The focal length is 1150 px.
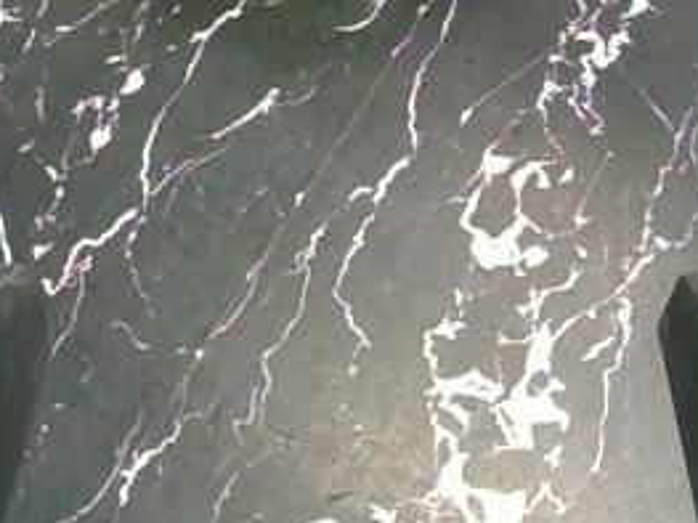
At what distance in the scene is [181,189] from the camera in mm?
379

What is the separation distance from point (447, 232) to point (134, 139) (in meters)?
0.11

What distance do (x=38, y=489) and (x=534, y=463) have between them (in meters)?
0.15

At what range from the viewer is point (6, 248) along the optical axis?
37.3 centimetres

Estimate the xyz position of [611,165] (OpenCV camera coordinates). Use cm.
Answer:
(8.9, -3.3, 38.4)

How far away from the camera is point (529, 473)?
0.36 m

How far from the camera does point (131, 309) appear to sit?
36.8 centimetres

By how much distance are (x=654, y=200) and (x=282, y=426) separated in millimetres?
143

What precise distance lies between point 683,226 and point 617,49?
6.8 cm

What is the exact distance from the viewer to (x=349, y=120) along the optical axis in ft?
1.27

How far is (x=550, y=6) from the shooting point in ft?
1.31

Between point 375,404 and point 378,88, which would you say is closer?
point 375,404

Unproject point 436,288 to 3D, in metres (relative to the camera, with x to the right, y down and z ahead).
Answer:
(0.029, 0.008, 0.371)

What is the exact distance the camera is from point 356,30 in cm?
39.6

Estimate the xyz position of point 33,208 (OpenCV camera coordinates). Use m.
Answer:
(-0.101, -0.018, 0.377)

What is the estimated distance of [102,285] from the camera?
1.215 ft

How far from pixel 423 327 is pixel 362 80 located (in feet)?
0.29

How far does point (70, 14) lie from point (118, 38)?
0.062 ft

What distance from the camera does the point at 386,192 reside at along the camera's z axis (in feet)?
1.25
